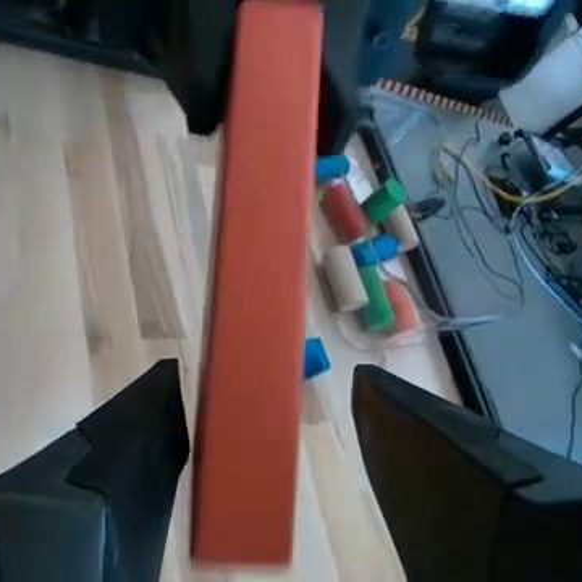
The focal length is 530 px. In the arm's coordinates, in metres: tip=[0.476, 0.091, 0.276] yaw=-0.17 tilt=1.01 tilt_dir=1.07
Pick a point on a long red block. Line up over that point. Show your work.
Long red block: at (249, 409)
Spot straight below the gripper: (31, 541)
Offset right in the image ≈ -0.022 m, after correcting for the viewing angle (in raw pixels, the point is right of the landing spot)
Offset up in the image ≈ -0.019 m, after correcting for the viewing angle (in raw pixels, the point is above the landing spot)
Image right, in the arm's axes = (cos(yaw), sin(yaw)) = (cos(-0.17), sin(-0.17)) = (0.986, -0.169)
Image up, in the arm's axes = (-sin(yaw), cos(yaw)) = (0.169, 0.986)
Move = offset right * image right + offset up * image up = -0.022 * (0.986, -0.169) + (-0.019) * (0.169, 0.986) = (-0.025, -0.015) m
Target = tip + move = (0.476, 0.091) + (-0.025, -0.015) = (0.451, 0.076) m
Length of the move = sqrt((-0.025)^2 + (-0.015)^2) = 0.029 m
Already lined up (within 0.02 m)? 0.029 >= 0.02, so no
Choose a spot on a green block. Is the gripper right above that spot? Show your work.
Green block: at (379, 314)
Spot straight below the gripper: (31, 541)
Offset right in the image ≈ 0.290 m
Offset up in the image ≈ 0.224 m
Image right, in the arm's axes = (cos(yaw), sin(yaw)) = (cos(-0.17), sin(-0.17)) = (0.986, -0.169)
Image up, in the arm's axes = (-sin(yaw), cos(yaw)) = (0.169, 0.986)
Move = offset right * image right + offset up * image up = 0.290 * (0.986, -0.169) + 0.224 * (0.169, 0.986) = (0.324, 0.172) m
Target = tip + move = (0.476, 0.091) + (0.324, 0.172) = (0.800, 0.263) m
Length of the move = sqrt(0.324^2 + 0.172^2) = 0.367 m
Lined up (within 0.02 m)? 0.367 >= 0.02, so no
